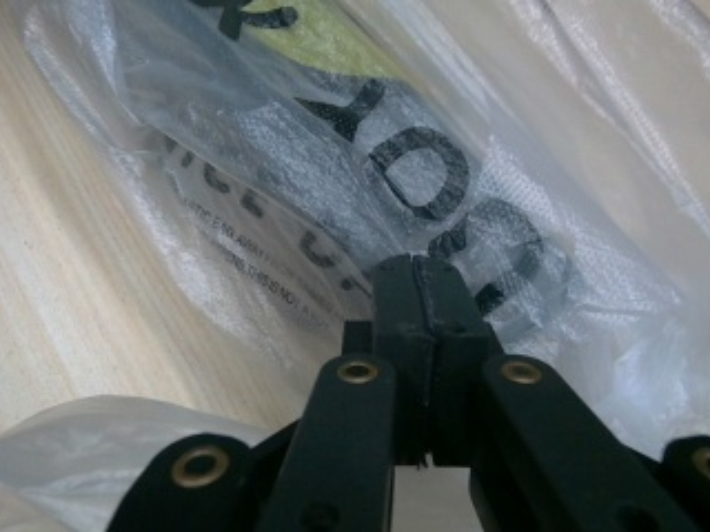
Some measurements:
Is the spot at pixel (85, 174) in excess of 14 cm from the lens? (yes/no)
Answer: yes
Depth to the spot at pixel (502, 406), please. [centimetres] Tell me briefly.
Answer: The spot at pixel (502, 406) sits about 6.5 cm away.
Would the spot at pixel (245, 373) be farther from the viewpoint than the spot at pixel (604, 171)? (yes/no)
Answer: no
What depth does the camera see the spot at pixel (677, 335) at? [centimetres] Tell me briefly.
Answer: It's roughly 18.0 cm from the lens.
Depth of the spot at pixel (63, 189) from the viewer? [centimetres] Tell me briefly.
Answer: About 17.6 cm from the camera.
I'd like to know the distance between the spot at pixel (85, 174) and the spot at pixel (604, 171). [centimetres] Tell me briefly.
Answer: Just about 21.0 cm.
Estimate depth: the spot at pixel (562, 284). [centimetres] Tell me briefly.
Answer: Estimated at 17.7 cm.
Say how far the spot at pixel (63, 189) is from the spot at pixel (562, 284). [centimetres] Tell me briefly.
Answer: I get 18.6 cm.
